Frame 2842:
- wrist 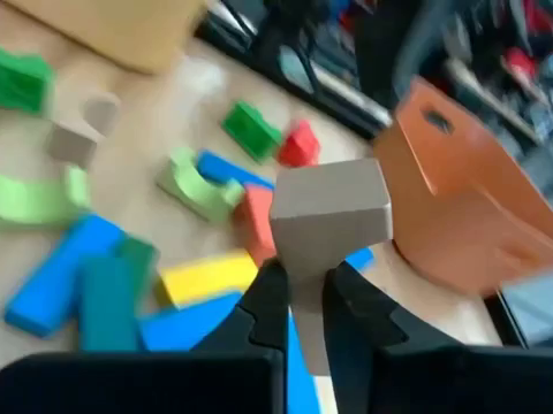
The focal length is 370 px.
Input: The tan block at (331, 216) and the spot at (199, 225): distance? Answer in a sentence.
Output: The spot at (199, 225) lies at a distance from the tan block at (331, 216) of about 217 millimeters.
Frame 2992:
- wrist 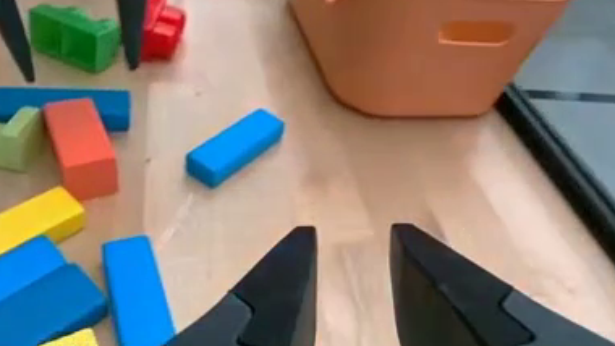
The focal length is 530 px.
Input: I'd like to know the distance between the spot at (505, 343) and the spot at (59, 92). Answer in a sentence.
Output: The actual distance between the spot at (505, 343) and the spot at (59, 92) is close to 352 millimeters.
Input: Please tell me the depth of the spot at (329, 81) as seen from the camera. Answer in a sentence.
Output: From where the picture was taken, the spot at (329, 81) is about 428 millimeters away.
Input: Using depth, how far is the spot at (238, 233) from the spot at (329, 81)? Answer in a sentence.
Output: The distance of the spot at (238, 233) from the spot at (329, 81) is about 171 millimeters.
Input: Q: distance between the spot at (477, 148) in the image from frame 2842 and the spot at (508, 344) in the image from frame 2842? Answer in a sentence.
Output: In the real scene, the spot at (477, 148) in the image from frame 2842 and the spot at (508, 344) in the image from frame 2842 are separated by 294 millimeters, point to point.
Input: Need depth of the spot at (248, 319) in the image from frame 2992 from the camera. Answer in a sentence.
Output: From where the picture was taken, the spot at (248, 319) in the image from frame 2992 is about 68 millimeters away.
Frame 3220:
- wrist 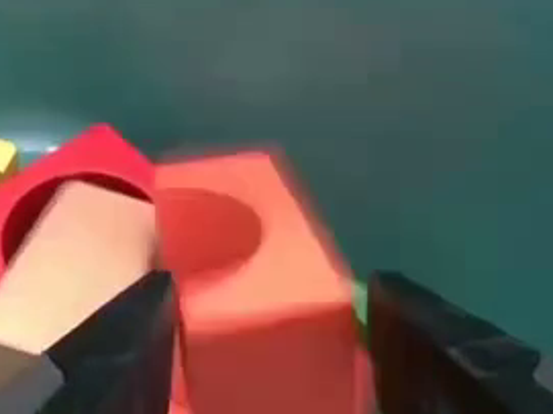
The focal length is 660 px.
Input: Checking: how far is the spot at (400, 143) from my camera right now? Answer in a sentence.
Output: Measured from the camera, the spot at (400, 143) is 171 millimeters away.
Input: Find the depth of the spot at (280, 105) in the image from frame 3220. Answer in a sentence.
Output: Measured from the camera, the spot at (280, 105) in the image from frame 3220 is 178 millimeters away.
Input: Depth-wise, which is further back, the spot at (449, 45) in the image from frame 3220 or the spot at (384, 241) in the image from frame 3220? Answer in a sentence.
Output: Comparing the spot at (449, 45) in the image from frame 3220 with the spot at (384, 241) in the image from frame 3220, the object at greater depth is the spot at (384, 241) in the image from frame 3220.
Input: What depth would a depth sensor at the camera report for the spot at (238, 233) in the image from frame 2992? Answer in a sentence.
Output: The spot at (238, 233) in the image from frame 2992 sits 311 millimeters from the camera.
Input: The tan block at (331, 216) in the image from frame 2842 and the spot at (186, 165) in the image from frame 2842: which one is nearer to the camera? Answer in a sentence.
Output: Of the tan block at (331, 216) in the image from frame 2842 and the spot at (186, 165) in the image from frame 2842, nearest the camera position is the tan block at (331, 216) in the image from frame 2842.
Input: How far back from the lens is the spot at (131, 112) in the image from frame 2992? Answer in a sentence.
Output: From where the picture was taken, the spot at (131, 112) in the image from frame 2992 is about 373 millimeters away.
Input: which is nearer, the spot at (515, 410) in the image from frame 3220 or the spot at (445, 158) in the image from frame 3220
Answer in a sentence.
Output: In the depth comparison of the spot at (515, 410) in the image from frame 3220 and the spot at (445, 158) in the image from frame 3220, the closer one is the spot at (515, 410) in the image from frame 3220.
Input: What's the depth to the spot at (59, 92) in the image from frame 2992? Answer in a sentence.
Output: The spot at (59, 92) in the image from frame 2992 appears at a camera distance of 349 millimeters.
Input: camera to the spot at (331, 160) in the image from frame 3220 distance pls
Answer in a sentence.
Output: The distance between the lens and the spot at (331, 160) in the image from frame 3220 is 182 millimeters.
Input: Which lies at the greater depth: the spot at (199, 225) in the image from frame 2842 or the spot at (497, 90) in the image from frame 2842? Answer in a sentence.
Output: Comparing the spot at (199, 225) in the image from frame 2842 with the spot at (497, 90) in the image from frame 2842, the object at greater depth is the spot at (497, 90) in the image from frame 2842.
